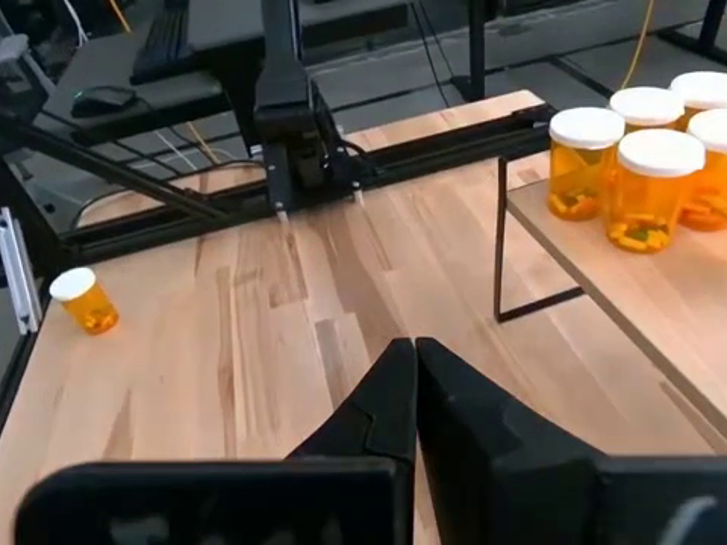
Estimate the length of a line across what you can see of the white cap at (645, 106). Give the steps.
True size: about 4.4 cm
Edge pixels: (611, 106), (683, 106)
Size in the image = 683 - 611 = 72 px
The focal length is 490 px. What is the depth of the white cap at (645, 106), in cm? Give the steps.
Depth = focal length * true size / size in the image = 490 * 4.4 / 72 = 29.9 cm
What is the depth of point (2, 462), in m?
0.44
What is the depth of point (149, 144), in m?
0.95
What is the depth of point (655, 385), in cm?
40.4
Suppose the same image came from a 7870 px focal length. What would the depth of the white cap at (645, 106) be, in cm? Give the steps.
Depth = focal length * true size / size in the image = 7870 * 4.4 / 72 = 480.9 cm
